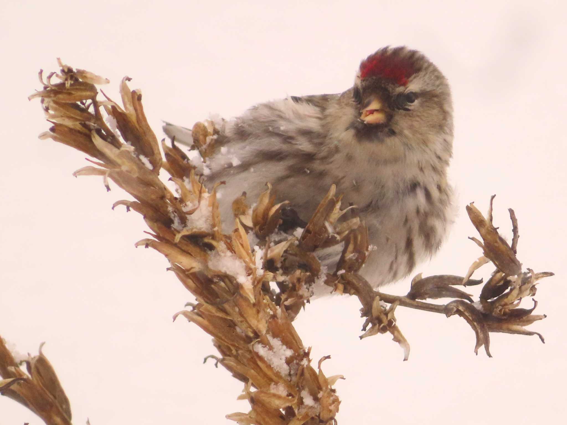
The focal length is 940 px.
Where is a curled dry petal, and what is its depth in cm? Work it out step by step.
Location: (49, 381)
Endpoints: (34, 356), (70, 419)
Apparent size = sqrt((70 - 34)^2 + (419 - 356)^2) = 73 px
Actual size ≈ 1.8 cm
Depth = focal length * actual size / apparent size = 940 * 1.8 / 73 = 23.2 cm
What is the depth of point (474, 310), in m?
0.258
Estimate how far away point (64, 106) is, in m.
0.227
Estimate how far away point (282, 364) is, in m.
0.233
